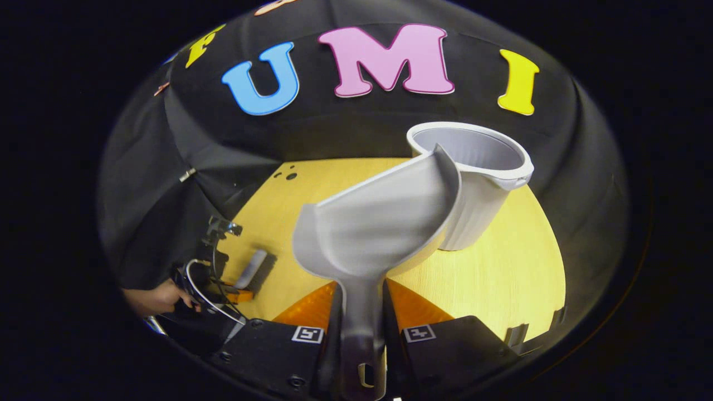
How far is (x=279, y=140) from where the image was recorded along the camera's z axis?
600 mm

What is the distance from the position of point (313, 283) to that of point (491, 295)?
0.450 metres

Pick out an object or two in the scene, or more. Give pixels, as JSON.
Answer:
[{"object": "garbage bin", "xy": [477, 165]}, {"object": "dustpan", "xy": [384, 223]}]

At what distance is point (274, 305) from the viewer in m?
0.370

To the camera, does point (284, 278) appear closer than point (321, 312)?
No

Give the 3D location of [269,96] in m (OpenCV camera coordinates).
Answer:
(-0.285, -0.399, 0.421)

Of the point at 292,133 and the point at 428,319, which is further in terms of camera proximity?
the point at 292,133

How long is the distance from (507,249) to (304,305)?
52.5 cm

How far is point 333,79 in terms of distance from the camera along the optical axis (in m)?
0.376

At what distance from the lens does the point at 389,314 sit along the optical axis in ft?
0.280

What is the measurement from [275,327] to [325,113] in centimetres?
59.0

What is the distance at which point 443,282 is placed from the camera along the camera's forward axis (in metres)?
0.347

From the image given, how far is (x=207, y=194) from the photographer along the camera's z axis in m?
0.725

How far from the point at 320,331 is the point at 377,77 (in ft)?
1.744

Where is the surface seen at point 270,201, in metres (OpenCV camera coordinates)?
(-0.355, -0.014, 0.672)

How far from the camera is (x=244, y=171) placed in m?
0.719

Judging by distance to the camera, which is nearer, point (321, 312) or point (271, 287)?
point (321, 312)

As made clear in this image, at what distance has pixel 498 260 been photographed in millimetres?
343
